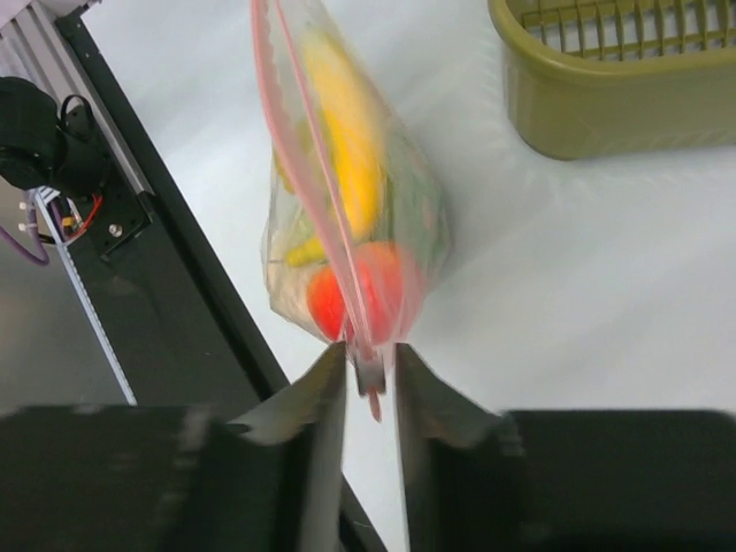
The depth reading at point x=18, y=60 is 580 millimeters.
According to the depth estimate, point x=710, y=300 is 378 millimeters from the camera.
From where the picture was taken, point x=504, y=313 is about 412 millimeters away.
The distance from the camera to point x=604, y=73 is 257 millimeters.
